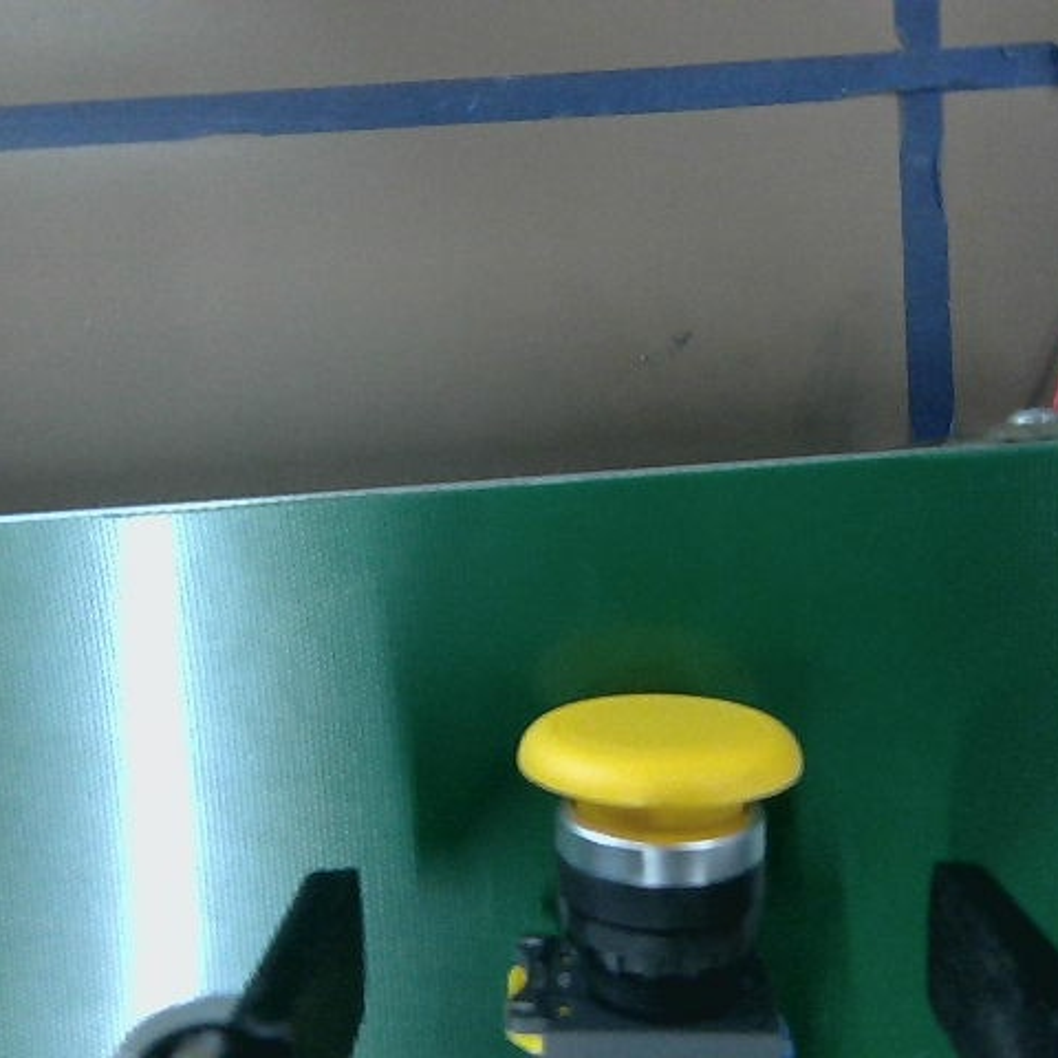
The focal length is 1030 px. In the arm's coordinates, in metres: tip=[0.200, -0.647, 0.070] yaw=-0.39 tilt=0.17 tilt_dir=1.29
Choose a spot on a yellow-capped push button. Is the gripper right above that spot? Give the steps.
Yellow-capped push button: pixel (664, 770)
Where the gripper would land: (639, 898)
Offset right in the picture ≈ 0.003 m
Offset up in the picture ≈ 0.023 m
Picture right, in the arm's axes = (cos(yaw), sin(yaw)) = (cos(-0.39), sin(-0.39)) = (0.925, -0.380)
Picture up, in the arm's axes = (-sin(yaw), cos(yaw)) = (0.380, 0.925)
Move = offset right · picture right + offset up · picture up = 0.003 · (0.925, -0.380) + 0.023 · (0.380, 0.925) = (0.012, 0.020) m
New position = tip + move = (0.200, -0.647) + (0.012, 0.020) = (0.212, -0.627) m
Distance to move = √(0.012² + 0.020²) = 0.023 m
Lined up (within 0.02 m)? 0.023 ≥ 0.02, so no
